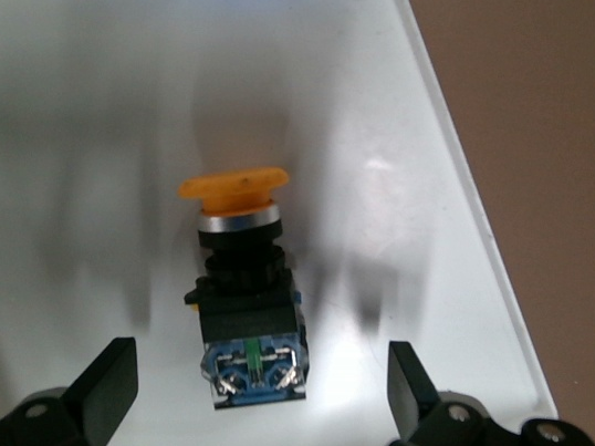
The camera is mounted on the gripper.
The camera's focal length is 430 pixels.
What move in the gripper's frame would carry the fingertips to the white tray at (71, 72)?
7.7 centimeters left, then 10.7 centimeters up, then 1.6 centimeters forward.
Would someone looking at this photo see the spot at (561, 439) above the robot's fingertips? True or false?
False.
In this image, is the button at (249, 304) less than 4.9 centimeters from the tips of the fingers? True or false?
True.
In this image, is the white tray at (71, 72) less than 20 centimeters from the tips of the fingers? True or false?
True.
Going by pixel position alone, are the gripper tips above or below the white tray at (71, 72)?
Below.
